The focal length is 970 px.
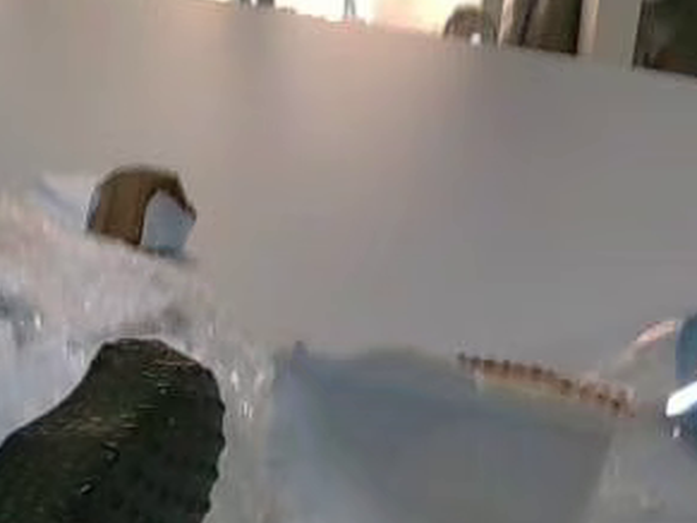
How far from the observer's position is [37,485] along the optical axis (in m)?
0.072

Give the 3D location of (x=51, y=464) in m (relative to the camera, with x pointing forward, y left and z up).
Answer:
(0.074, 0.022, -0.015)

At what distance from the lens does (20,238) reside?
223 mm

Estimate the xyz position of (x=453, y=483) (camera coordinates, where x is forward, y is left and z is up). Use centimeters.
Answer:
(16.2, -1.8, -3.8)

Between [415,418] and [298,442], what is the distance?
0.068 feet

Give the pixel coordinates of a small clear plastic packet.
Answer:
(425, 500)

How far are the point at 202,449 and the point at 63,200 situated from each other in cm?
30.1

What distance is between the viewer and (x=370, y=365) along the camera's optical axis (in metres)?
0.160

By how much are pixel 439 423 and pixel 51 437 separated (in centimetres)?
9.0

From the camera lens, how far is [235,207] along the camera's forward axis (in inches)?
15.34

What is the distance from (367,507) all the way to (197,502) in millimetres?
77

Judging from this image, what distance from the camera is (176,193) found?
0.339 meters

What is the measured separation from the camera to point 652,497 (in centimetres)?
22.8

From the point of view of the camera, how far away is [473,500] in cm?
16.2

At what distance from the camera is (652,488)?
22.7cm
